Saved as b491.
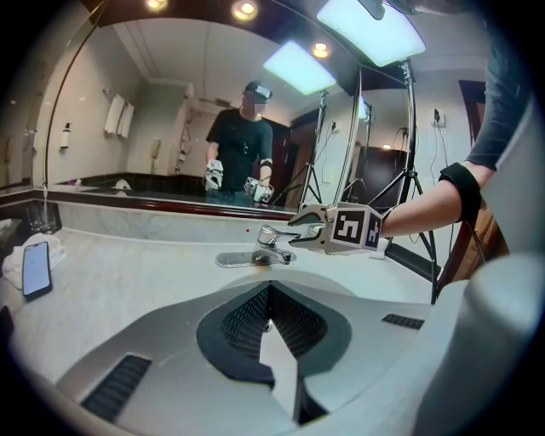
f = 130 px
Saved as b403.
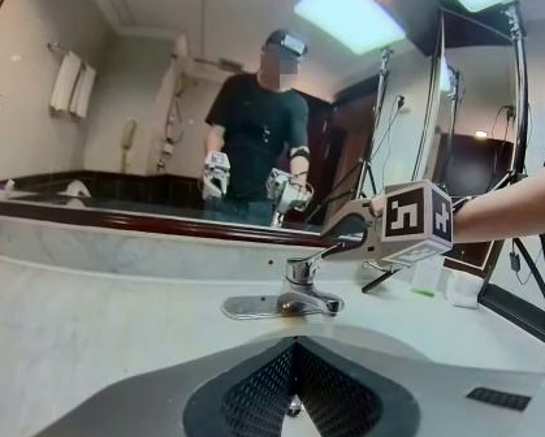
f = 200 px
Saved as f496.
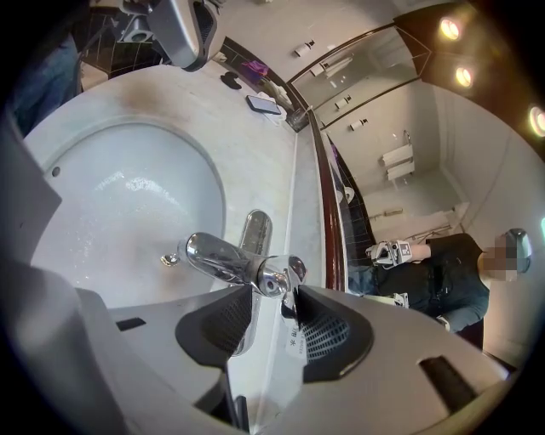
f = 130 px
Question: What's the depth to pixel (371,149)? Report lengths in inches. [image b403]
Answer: Depth: 31.7 in.

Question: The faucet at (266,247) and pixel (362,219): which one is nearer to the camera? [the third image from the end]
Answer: It looks like pixel (362,219) is nearer.

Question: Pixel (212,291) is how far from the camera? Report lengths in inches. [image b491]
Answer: Roughly 9.5 in.

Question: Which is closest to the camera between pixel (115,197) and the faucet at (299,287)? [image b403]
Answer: Pretty sure it's the faucet at (299,287).

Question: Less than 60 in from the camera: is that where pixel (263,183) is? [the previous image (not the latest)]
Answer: yes

